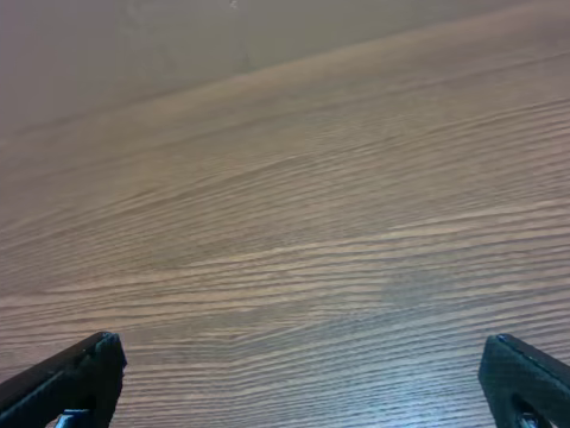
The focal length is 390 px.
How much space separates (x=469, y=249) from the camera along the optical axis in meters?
0.27

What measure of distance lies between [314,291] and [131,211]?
23.9 cm

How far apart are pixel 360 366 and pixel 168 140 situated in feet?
1.28

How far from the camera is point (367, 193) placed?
0.33 meters

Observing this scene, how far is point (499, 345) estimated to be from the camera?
0.09m

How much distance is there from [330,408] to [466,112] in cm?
30.7

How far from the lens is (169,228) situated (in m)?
0.38

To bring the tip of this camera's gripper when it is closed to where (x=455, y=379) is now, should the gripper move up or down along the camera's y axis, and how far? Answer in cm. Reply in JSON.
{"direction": "down", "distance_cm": 5.8}

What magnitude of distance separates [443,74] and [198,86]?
1.204 ft

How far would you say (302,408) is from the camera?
223mm

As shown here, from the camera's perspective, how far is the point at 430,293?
251mm

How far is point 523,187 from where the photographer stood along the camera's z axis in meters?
0.29

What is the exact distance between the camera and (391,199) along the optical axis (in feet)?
1.05

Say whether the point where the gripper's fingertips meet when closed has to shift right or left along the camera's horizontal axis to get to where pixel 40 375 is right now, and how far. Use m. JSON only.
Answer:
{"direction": "left", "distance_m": 0.047}

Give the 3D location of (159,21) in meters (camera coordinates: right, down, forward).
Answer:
(-0.179, -0.276, 0.557)

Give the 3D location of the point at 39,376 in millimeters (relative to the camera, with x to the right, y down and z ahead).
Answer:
(-44, 29, 70)

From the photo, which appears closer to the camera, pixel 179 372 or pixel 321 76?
pixel 179 372

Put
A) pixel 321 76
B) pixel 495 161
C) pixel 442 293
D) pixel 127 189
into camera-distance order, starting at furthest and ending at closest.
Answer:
pixel 321 76
pixel 127 189
pixel 495 161
pixel 442 293

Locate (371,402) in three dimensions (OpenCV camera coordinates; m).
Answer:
(0.049, 0.106, 0.214)

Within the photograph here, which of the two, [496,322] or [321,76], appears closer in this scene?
[496,322]

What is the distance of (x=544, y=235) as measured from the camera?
255mm

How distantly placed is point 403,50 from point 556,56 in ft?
0.59

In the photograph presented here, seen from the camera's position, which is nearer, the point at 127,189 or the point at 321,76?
the point at 127,189

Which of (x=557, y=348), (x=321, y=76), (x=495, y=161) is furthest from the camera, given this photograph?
(x=321, y=76)

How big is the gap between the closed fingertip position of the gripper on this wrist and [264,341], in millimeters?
175

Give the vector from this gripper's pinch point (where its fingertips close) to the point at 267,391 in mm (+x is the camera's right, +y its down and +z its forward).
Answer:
(-14, 74, 141)

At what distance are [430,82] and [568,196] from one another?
0.713ft
